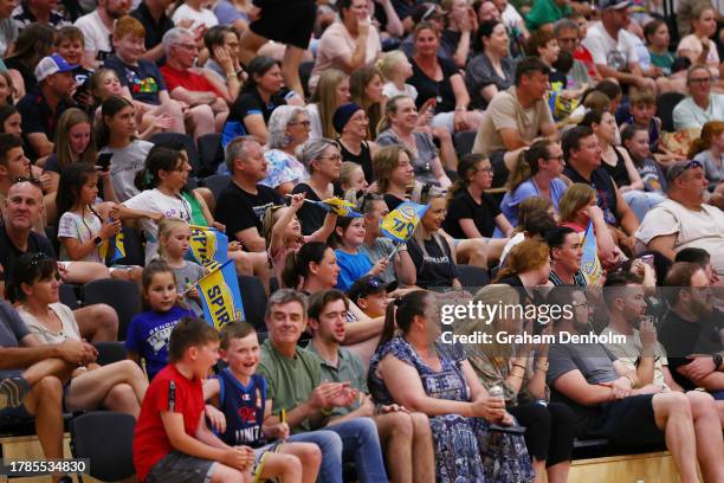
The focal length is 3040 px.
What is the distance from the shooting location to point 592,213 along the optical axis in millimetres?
17052

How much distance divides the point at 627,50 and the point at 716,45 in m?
2.21

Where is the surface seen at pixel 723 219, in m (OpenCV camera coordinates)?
(2.11, -0.13, 17.77)

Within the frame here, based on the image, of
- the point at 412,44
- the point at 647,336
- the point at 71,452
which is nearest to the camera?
the point at 71,452

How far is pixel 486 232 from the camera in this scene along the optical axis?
17.7 meters

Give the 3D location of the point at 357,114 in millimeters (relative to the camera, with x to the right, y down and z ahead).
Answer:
(-24, -743, 17753)

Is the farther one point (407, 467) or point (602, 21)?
point (602, 21)

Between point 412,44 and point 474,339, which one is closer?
point 474,339

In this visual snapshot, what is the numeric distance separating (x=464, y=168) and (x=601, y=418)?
3.84 meters

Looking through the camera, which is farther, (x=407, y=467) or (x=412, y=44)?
(x=412, y=44)

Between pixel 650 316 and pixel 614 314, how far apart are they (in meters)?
0.18

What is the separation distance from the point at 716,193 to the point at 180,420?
9.11m

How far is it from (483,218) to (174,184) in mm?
2911

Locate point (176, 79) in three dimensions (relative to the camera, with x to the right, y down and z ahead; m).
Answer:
(-1.18, -1.03, 19.31)

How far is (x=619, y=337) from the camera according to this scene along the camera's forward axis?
47.9 feet

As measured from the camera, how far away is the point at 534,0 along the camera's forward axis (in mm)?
26279

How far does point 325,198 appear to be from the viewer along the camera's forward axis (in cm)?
1615

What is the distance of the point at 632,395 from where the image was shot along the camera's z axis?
549 inches

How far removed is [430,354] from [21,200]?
81.6 inches

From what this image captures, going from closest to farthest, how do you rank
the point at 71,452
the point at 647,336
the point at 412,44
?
1. the point at 71,452
2. the point at 647,336
3. the point at 412,44

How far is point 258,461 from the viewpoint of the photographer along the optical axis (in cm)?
1133

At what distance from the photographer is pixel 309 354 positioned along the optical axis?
12545 mm

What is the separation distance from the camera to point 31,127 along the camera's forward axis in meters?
17.0
